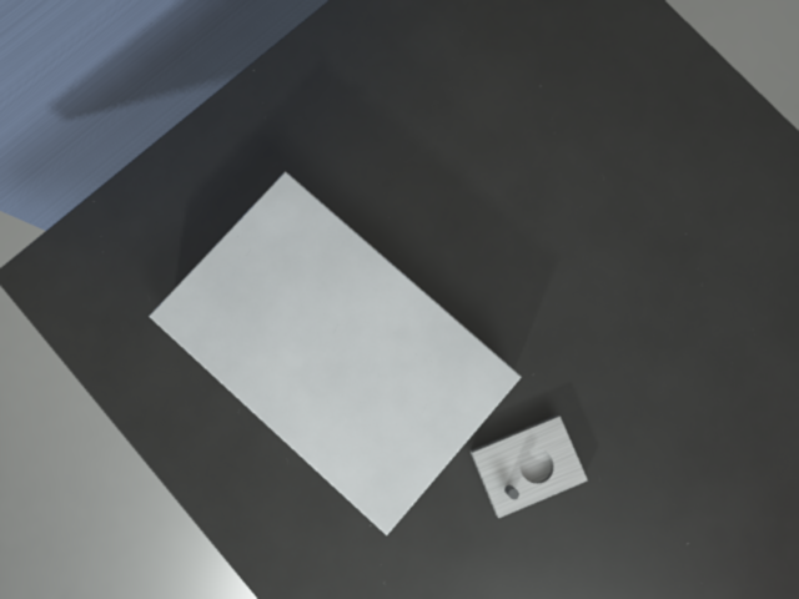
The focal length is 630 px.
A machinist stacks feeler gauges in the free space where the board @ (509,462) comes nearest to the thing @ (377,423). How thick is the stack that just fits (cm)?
1.2 centimetres
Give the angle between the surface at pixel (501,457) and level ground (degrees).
0 degrees
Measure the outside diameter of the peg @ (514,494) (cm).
0.7 centimetres
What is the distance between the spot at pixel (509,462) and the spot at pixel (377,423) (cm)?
10.2 centimetres
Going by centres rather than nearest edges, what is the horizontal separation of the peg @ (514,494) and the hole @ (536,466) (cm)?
2.6 centimetres
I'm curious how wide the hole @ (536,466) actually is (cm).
2.4 centimetres
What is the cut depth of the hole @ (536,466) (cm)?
0.8 centimetres
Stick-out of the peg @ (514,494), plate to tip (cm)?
1.8 centimetres
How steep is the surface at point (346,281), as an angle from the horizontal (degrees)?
0 degrees
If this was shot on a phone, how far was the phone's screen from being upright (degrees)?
82 degrees
